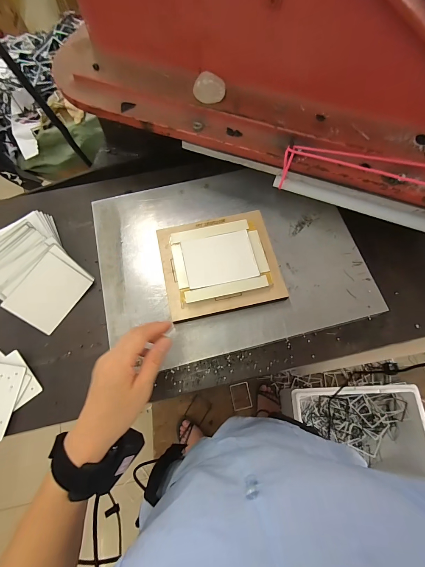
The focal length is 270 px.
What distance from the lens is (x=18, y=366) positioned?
41.1 cm

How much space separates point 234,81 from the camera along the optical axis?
42.6cm

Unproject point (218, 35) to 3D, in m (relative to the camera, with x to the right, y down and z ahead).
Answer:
(0.008, -0.357, 0.405)

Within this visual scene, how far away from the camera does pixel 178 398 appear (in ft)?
4.009

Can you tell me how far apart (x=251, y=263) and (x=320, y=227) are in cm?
15.2

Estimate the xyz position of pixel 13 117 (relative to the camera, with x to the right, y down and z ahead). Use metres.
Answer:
(-0.648, -0.539, 0.900)

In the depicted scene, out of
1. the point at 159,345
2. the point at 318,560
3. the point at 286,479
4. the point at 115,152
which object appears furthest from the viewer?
the point at 115,152

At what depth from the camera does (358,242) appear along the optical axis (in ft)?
1.541

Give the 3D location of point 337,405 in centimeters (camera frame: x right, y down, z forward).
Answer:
(52.5, 51.4, 115.0)

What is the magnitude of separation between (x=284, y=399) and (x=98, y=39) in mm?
1305

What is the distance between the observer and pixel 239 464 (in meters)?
0.297

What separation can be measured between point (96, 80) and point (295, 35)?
12.15 inches

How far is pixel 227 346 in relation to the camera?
16.01 inches

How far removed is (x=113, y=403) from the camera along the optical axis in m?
0.274

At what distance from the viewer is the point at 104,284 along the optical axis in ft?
1.444

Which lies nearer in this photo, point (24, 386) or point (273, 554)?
point (273, 554)

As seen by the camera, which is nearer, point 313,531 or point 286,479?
point 313,531

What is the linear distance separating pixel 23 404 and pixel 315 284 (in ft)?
1.563

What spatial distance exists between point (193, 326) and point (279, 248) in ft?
0.631

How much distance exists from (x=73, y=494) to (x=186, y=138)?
1.566ft

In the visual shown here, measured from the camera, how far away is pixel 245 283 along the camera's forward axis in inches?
16.24

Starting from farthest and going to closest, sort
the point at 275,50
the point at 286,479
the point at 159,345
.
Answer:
1. the point at 275,50
2. the point at 159,345
3. the point at 286,479

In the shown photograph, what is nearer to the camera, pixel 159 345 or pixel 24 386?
pixel 159 345
